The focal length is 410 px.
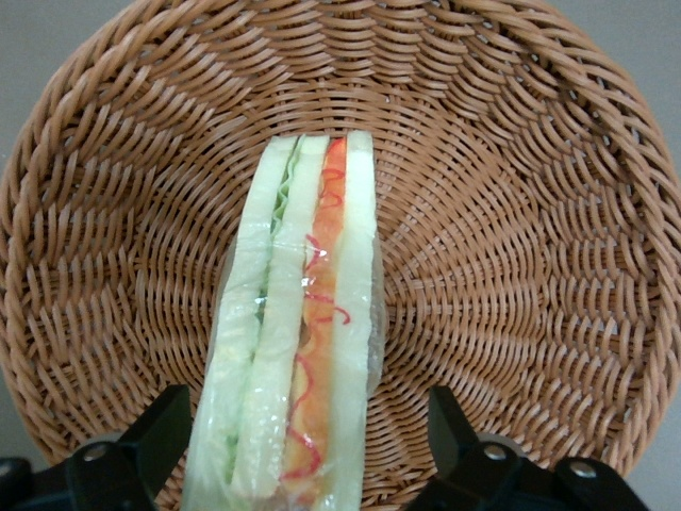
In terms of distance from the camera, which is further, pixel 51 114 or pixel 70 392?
pixel 70 392

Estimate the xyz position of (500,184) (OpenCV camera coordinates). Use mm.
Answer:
(77, -37, 202)

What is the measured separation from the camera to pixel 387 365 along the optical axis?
0.728 feet

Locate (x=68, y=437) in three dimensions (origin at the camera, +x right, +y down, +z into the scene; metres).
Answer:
(-0.128, 0.082, 0.191)

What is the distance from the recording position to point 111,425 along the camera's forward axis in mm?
204

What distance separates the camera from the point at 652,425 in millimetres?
178

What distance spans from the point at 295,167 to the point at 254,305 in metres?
0.063

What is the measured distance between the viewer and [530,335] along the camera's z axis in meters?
0.220

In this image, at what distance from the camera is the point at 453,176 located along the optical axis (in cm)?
20.0

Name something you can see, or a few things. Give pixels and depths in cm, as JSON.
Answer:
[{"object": "sandwich", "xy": [303, 342], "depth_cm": 12.6}]

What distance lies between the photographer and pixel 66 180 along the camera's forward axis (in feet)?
0.559

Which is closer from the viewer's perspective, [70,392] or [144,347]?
[70,392]

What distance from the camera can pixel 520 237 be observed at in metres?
0.208

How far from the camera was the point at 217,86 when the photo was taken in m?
0.182

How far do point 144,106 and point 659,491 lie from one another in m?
0.356

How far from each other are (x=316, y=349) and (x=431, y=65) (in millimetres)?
131

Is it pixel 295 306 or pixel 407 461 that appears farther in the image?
pixel 407 461

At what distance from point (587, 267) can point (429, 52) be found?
0.123 meters
